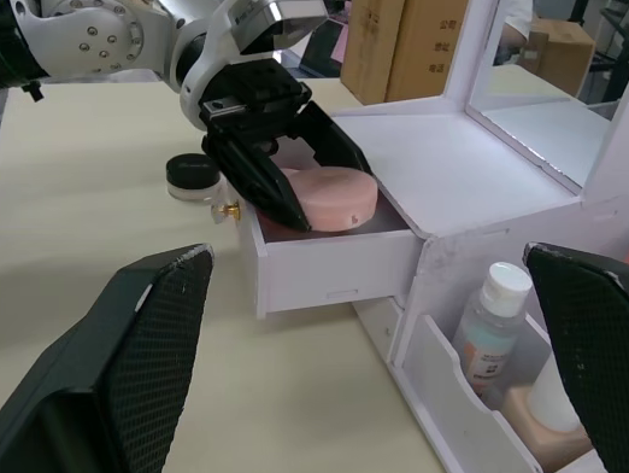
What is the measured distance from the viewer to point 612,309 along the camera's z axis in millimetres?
73

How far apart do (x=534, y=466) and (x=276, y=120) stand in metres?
0.225

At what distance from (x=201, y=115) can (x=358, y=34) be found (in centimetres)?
52.5

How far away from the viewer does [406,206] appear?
27.5 centimetres

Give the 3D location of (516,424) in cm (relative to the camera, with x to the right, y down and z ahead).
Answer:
(9.9, 9.2, 23.4)

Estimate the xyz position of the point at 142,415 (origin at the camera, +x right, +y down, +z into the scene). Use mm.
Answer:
(-25, 26, 70)

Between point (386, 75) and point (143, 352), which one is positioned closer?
point (143, 352)

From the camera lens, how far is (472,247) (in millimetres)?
266

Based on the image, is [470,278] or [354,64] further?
[354,64]

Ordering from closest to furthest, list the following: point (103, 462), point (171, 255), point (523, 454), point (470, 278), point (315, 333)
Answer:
point (103, 462) < point (171, 255) < point (523, 454) < point (470, 278) < point (315, 333)

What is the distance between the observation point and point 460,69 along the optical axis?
0.383m

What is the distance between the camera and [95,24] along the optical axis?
0.895 feet

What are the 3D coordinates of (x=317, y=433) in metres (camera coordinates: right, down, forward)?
(0.002, 0.117, 0.288)

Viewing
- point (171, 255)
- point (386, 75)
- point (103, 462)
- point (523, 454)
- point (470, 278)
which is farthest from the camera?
point (386, 75)

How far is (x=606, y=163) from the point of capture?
26.6 cm

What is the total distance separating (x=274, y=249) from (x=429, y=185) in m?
0.114

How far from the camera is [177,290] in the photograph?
81mm

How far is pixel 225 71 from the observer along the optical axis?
0.271 m

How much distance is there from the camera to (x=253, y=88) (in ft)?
0.885

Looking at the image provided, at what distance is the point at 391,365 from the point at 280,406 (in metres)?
0.077

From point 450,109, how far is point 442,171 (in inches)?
4.53

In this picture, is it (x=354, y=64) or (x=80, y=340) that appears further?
(x=354, y=64)

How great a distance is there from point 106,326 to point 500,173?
0.300m
